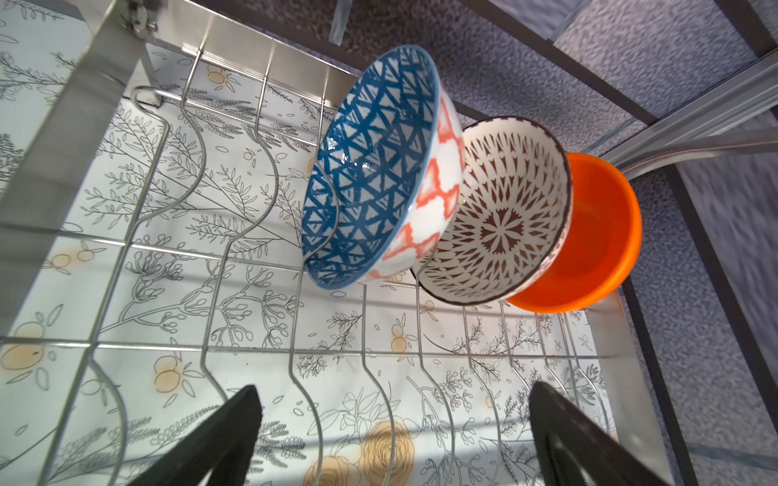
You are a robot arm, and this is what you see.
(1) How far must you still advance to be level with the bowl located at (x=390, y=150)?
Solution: Around 13.1 cm forward.
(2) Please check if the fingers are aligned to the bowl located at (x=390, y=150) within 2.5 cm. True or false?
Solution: false
